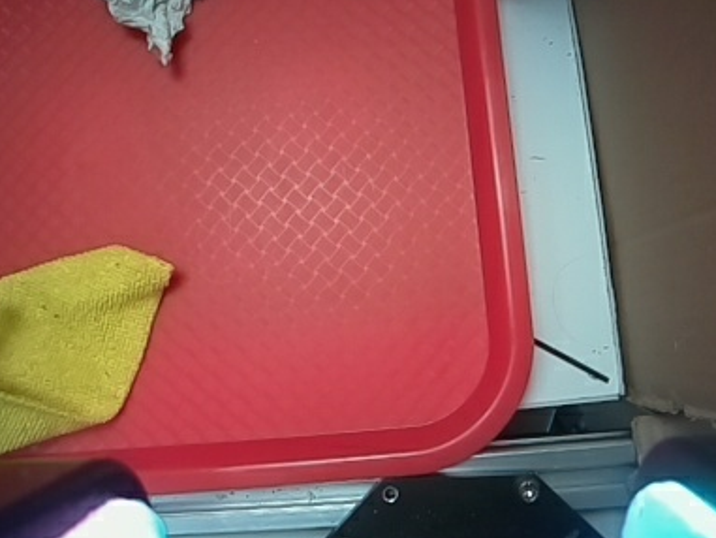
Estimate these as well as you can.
> So how far away from us is the point at 311,226 in this picture (cm)? Tell me briefly.
Roughly 32.4 cm from the viewpoint.
> If I'm looking through this camera, how far away is the point at 596,241 (cm)? Answer in a sentence.
The depth is 31.9 cm.
> Range to the point at 540,221 (cm)? Answer in a sentence.
I'd say 32.1 cm.
> From this vantage point, how far off is the point at 420,226 (cm)? Answer in a sentence.
It's roughly 32.2 cm from the lens.
> Straight-line distance, the point at 540,221 to the point at 284,221 (cm)? Tell me briefly.
13.3 cm or so.
> Find the distance between the point at 596,241 and the point at 420,226. Measure in cm. Tell me briefly.
Roughly 9.3 cm.
